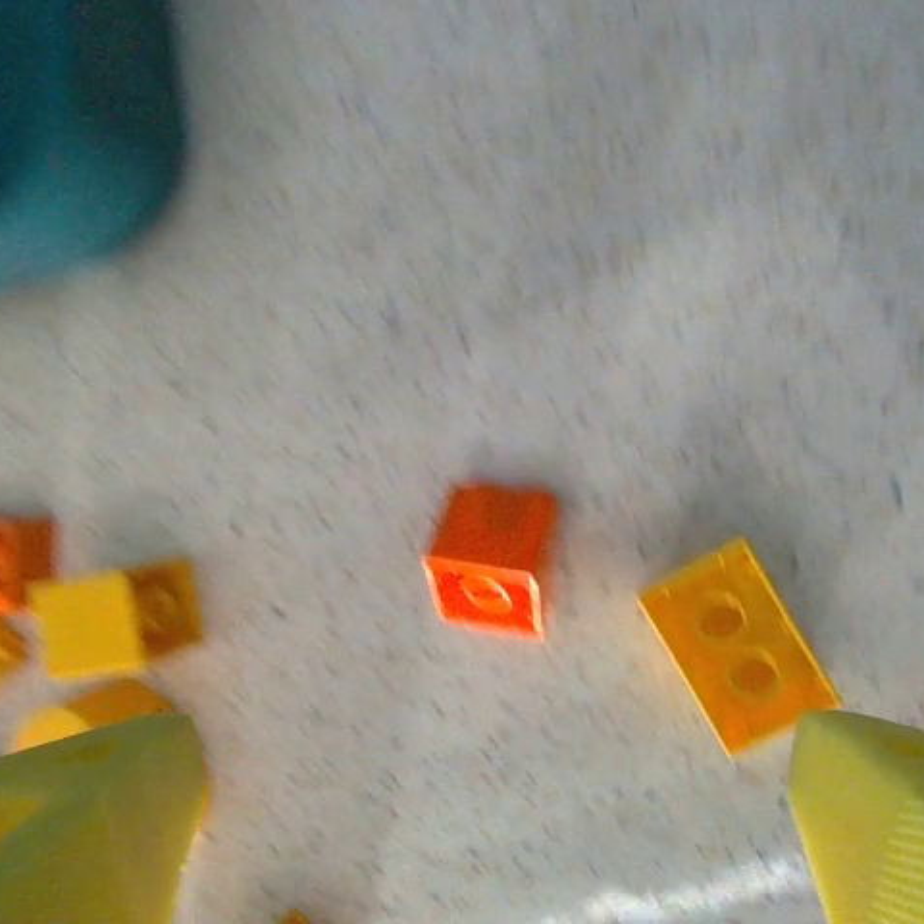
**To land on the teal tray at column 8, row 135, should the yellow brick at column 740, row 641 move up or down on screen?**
Up.

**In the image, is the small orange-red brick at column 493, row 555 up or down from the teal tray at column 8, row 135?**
Down.

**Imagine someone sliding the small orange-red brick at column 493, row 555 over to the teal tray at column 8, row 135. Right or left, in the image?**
Left.

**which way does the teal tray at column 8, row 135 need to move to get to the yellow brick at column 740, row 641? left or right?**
Right.

